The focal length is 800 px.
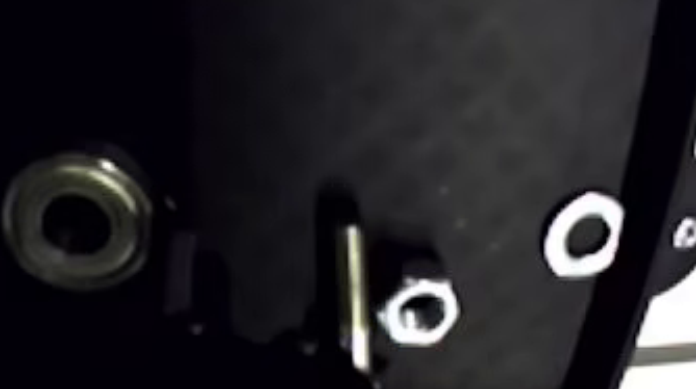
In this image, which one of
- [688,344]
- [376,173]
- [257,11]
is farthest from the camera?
[688,344]

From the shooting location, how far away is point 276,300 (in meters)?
0.196

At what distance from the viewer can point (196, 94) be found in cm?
16.8

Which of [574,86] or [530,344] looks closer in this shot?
[574,86]

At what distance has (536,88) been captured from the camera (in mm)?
178

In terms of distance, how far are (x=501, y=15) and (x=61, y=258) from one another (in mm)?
112

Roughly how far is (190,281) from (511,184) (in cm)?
8.2

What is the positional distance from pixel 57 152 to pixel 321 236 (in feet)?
0.209

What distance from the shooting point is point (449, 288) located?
0.186 meters

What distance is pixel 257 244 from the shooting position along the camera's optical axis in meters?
0.188

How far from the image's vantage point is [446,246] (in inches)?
7.67

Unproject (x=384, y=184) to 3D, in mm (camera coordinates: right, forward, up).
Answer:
(8, 184, 2)

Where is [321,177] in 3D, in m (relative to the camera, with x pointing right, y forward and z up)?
(-0.006, 0.182, 0.004)

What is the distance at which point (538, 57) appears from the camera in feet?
0.572

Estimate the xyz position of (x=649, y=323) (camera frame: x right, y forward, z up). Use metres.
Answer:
(0.090, 0.223, -0.038)

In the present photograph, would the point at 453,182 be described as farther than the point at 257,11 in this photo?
Yes

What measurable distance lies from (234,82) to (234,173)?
22 millimetres

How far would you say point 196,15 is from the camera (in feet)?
0.525

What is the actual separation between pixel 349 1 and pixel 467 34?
0.089 ft

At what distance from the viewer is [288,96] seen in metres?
0.171

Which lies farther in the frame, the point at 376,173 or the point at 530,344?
the point at 530,344

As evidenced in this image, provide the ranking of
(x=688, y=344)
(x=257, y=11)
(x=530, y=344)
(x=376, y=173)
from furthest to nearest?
1. (x=688, y=344)
2. (x=530, y=344)
3. (x=376, y=173)
4. (x=257, y=11)
